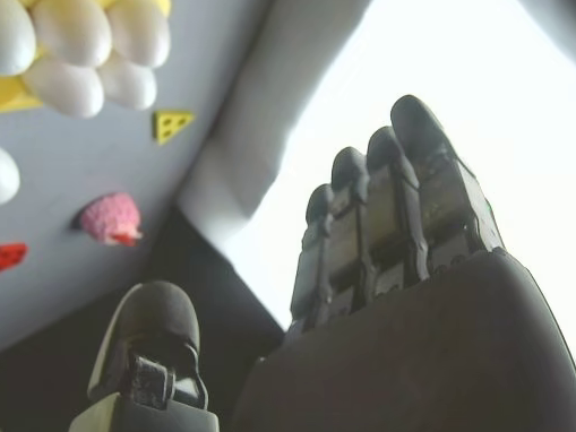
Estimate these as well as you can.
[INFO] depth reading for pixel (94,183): 40.0 cm.
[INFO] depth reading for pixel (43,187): 34.9 cm.
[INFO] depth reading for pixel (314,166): 40.9 cm.
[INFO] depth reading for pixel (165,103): 37.5 cm.
